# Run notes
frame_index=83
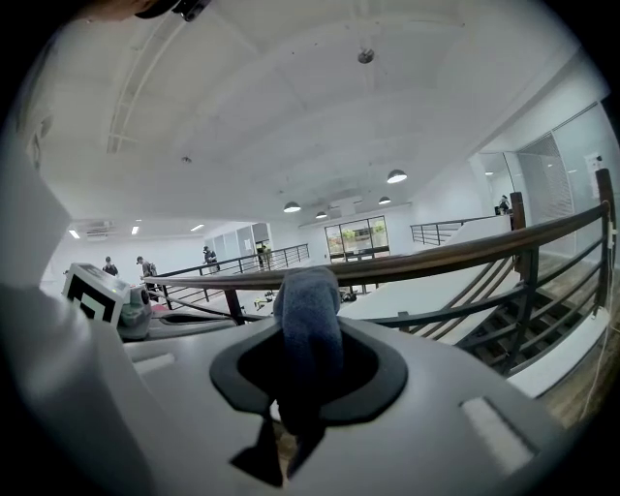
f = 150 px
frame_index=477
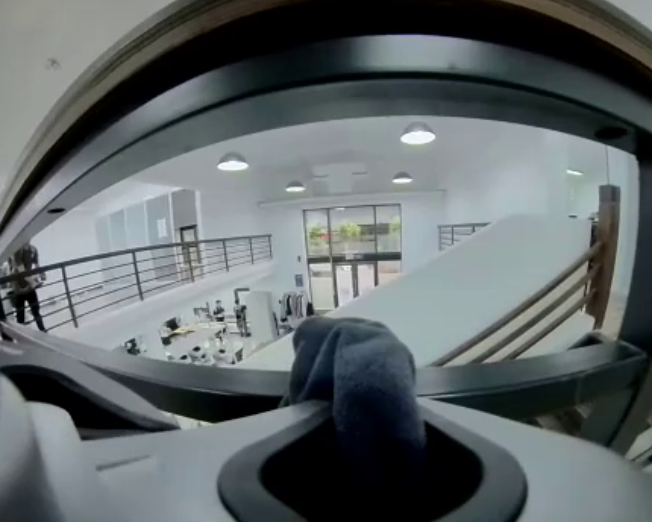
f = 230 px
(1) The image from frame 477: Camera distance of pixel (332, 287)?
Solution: Depth: 27.1 feet.
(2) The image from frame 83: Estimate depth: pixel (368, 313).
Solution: Around 6.2 feet.
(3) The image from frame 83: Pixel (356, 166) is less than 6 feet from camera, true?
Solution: No.
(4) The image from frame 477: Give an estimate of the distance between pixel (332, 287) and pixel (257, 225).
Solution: I get 11.0 feet.
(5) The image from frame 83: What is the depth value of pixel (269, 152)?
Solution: About 10.6 feet from the camera.
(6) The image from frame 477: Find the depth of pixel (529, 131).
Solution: The camera is 6.6 feet from pixel (529, 131).
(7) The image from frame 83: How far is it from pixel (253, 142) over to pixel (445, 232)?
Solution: Roughly 18.7 feet in a straight line.
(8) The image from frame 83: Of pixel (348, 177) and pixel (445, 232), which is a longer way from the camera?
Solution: Pixel (348, 177) sits farther back.
